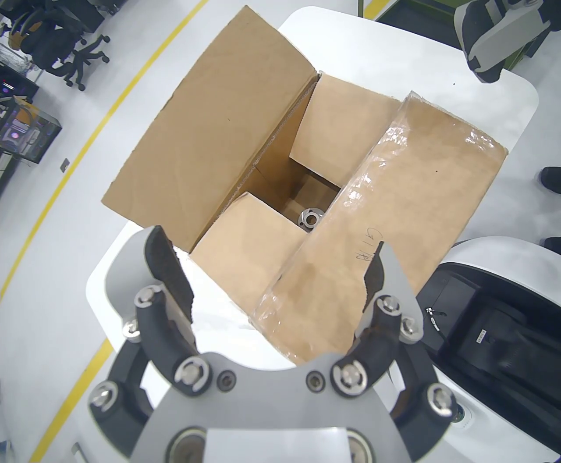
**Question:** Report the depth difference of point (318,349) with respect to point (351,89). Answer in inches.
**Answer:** -1.9 inches.

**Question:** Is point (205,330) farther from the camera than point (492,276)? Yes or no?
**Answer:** No.

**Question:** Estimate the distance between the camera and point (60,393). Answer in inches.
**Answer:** 50.7 inches.

